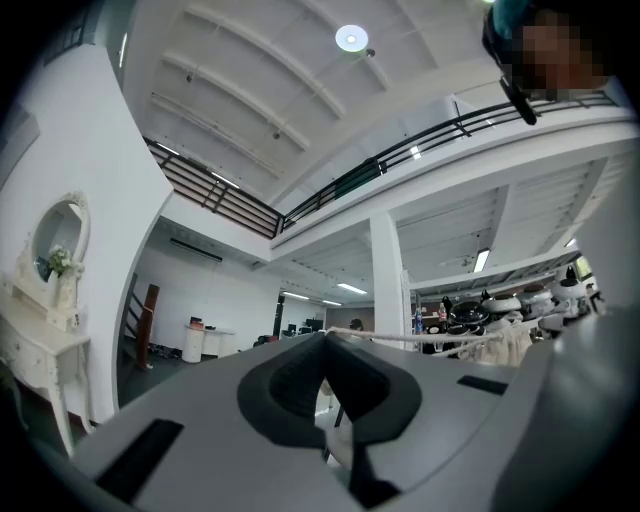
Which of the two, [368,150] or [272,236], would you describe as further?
[368,150]

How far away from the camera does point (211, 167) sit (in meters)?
4.251

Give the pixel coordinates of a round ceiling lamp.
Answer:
(350, 39)

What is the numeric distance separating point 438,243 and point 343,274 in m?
2.410

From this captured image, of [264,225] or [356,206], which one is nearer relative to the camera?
[356,206]

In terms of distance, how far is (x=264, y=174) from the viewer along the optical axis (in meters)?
4.918

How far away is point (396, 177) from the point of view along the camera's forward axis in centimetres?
140.8

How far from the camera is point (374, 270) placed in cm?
135.4

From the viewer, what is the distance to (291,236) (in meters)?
2.617

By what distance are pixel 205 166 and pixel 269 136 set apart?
2.649 meters

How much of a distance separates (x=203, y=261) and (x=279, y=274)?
84.05 inches

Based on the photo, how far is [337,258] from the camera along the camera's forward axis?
3.174m

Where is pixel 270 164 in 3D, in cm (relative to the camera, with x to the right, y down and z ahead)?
(-181.1, -322.1, 455.4)

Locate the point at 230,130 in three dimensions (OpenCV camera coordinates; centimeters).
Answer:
(-285.4, -393.6, 338.4)

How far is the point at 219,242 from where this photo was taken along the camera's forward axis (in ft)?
7.644

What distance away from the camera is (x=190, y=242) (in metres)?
2.660

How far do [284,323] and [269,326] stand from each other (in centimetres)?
210.8

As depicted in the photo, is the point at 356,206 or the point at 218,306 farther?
the point at 218,306
